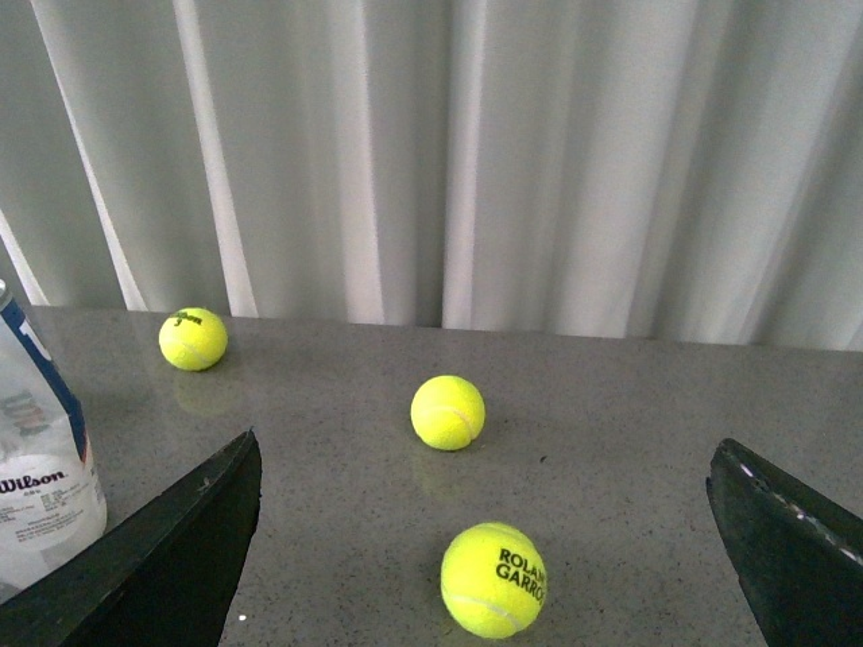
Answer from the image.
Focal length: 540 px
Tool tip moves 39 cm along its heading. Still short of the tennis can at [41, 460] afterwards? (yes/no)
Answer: no
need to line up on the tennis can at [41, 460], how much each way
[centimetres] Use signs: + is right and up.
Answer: -24.4, -15.9
